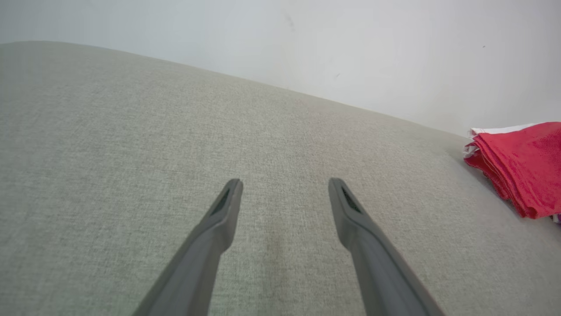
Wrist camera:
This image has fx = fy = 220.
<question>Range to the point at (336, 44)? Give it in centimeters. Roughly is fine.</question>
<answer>53 centimetres</answer>
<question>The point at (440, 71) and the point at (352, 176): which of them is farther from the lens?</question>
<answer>The point at (440, 71)</answer>
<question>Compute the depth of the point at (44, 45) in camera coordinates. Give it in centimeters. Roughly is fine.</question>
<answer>27 centimetres</answer>
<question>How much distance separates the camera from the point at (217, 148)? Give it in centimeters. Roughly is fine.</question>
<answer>19 centimetres</answer>
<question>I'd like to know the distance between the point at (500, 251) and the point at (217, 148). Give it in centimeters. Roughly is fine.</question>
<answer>29 centimetres</answer>
